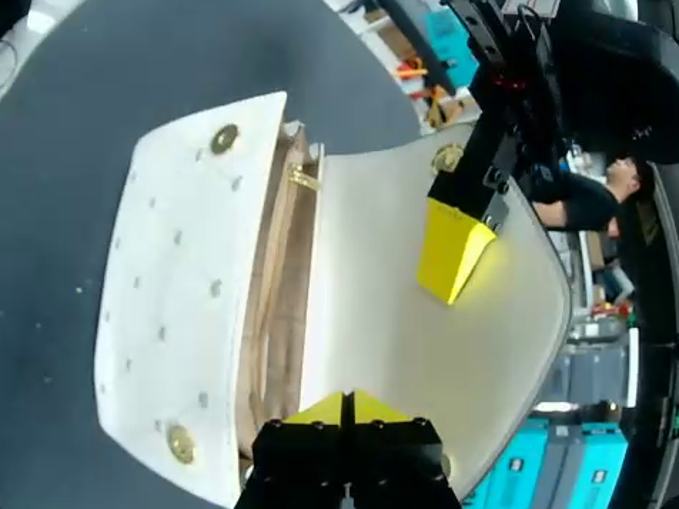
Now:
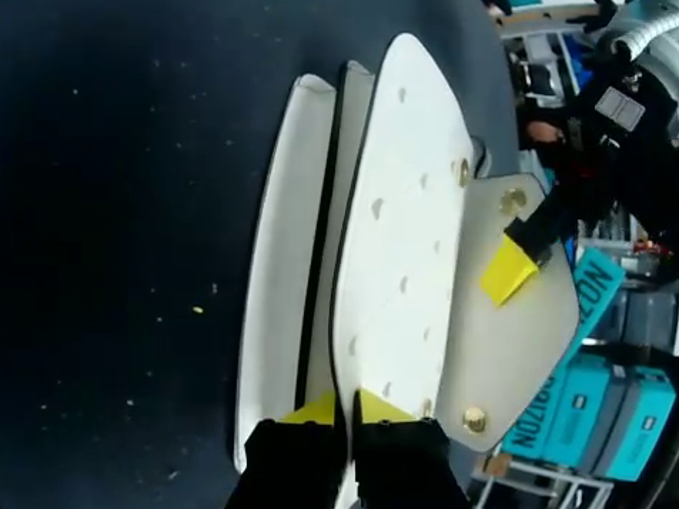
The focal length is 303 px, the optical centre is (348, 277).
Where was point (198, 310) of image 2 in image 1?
[79, 290]
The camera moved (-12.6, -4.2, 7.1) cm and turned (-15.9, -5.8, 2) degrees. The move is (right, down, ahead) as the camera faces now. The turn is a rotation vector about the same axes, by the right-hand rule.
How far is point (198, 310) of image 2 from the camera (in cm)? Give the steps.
Same point in image 1: (79, 290)
Lens distortion: too large to triangulate
Depth ≈ 10.4 cm
